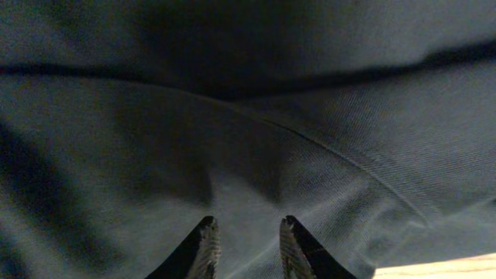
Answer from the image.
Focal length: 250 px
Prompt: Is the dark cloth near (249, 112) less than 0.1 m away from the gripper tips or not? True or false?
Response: True

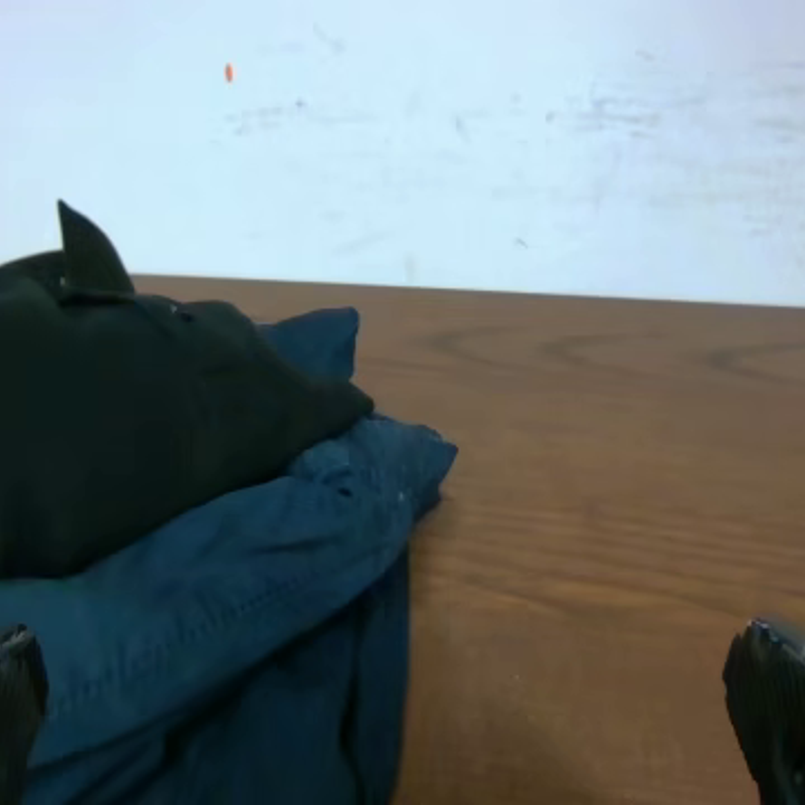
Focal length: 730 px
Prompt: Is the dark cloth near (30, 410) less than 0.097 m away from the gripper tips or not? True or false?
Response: False

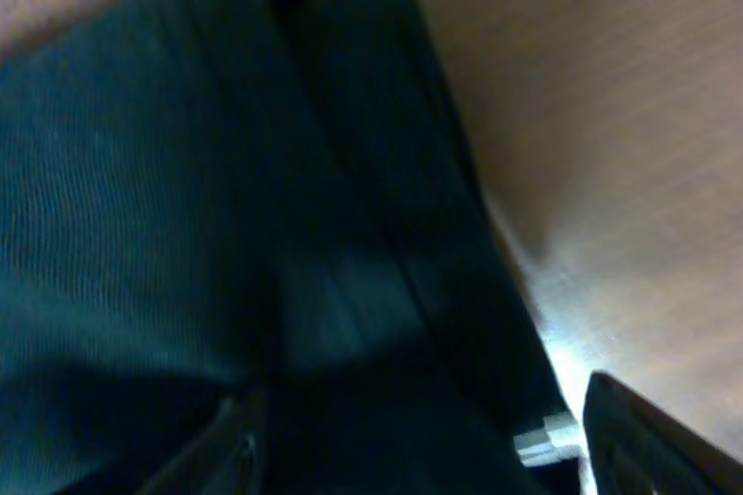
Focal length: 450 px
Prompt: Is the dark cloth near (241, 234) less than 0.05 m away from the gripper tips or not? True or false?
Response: False

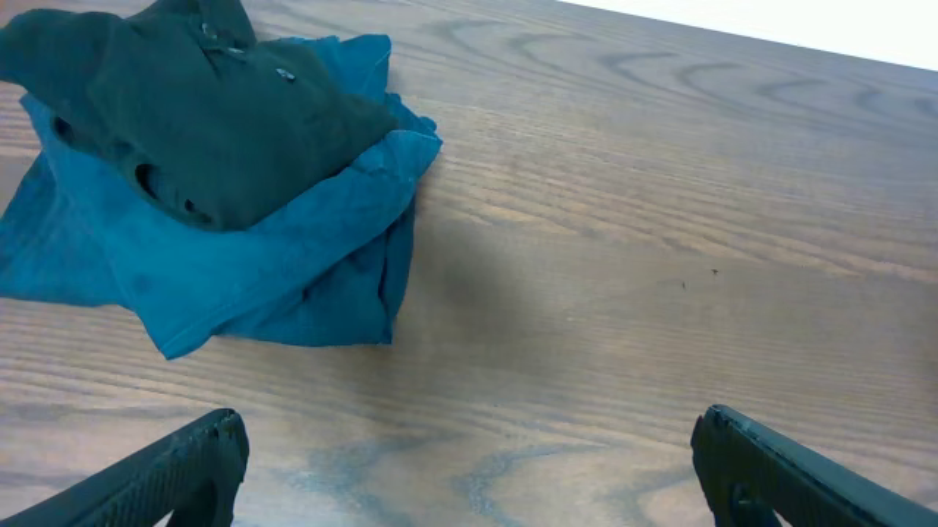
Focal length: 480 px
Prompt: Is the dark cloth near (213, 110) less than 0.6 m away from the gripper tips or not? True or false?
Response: True

